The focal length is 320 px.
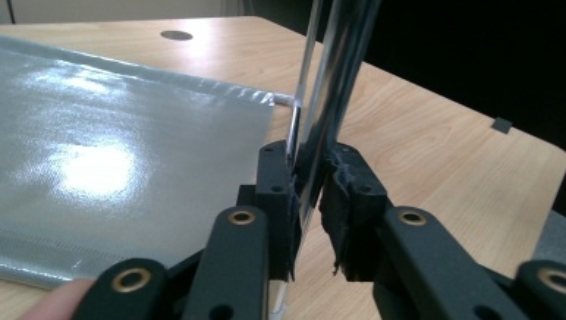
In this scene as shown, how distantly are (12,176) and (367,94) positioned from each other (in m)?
0.389

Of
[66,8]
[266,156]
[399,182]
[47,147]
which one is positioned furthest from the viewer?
[66,8]

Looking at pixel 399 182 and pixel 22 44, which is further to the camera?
pixel 22 44

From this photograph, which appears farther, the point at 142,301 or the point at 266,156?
the point at 266,156

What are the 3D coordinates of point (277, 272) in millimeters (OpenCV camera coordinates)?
(-1, 29, 81)

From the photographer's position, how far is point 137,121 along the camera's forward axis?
28.7 centimetres

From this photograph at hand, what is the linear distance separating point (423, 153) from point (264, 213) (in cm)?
30.2

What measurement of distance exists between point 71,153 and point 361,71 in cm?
42.2

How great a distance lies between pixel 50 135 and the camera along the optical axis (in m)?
0.248

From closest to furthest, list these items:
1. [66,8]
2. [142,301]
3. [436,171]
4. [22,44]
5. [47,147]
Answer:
[142,301] < [47,147] < [436,171] < [22,44] < [66,8]

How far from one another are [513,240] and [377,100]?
9.23 inches

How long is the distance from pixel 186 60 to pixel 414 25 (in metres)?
0.935

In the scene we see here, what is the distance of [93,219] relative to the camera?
0.629ft

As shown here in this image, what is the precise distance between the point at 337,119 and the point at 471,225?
22.2 cm

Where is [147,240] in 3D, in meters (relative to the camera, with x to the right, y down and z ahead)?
(-0.081, 0.048, 0.188)

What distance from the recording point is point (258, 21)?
0.661 meters

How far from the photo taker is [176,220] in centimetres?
20.3

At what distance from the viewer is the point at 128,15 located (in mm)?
1520

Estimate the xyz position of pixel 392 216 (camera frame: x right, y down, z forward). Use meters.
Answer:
(0.025, 0.013, 0.075)

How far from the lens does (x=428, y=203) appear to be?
10.59 inches

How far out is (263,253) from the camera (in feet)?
0.204

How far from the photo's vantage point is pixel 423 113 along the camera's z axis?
42.1 centimetres

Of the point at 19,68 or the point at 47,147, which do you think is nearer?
the point at 47,147
